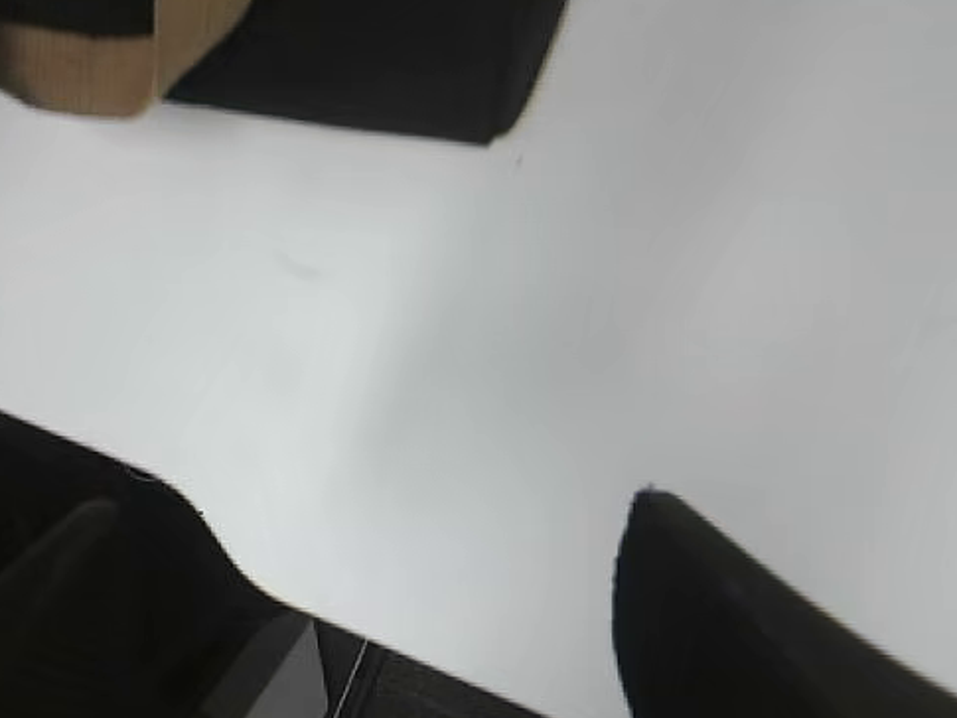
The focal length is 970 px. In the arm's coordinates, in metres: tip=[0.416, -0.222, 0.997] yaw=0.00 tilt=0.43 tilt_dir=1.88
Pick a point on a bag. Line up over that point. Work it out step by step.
Bag: at (117, 16)
Going straight down, the gripper lands at: (450, 440)
Offset right in the picture ≈ -0.090 m
Offset up in the picture ≈ 0.124 m
Picture right, in the arm's axes = (cos(yaw), sin(yaw)) = (cos(0.00), sin(0.00)) = (1.000, 0.000)
Picture up, in the arm's axes = (-sin(yaw), cos(yaw)) = (0.000, 1.000)
Move = offset right · picture right + offset up · picture up = -0.090 · (1.000, 0.000) + 0.124 · (0.000, 1.000) = (-0.090, 0.124) m
Goal = tip + move = (0.416, -0.222) + (-0.090, 0.124) = (0.326, -0.098) m
Length of the move = √((-0.090)² + 0.124²) = 0.153 m
Lined up to begin with (within 0.02 m)? 0.153 ≥ 0.02, so no
